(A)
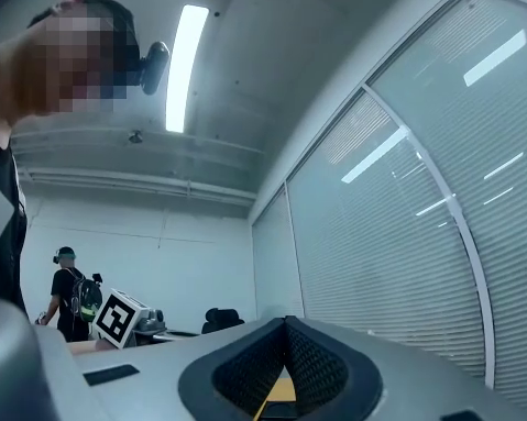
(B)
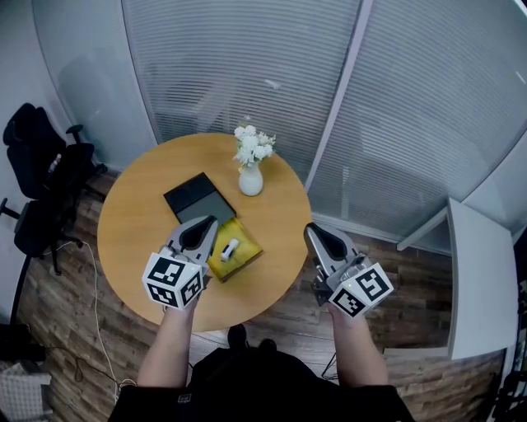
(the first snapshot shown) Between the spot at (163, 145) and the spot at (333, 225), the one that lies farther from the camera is the spot at (163, 145).
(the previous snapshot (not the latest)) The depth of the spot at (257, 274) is 6.7 ft.
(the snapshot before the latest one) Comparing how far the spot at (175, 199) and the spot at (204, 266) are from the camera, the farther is the spot at (175, 199).
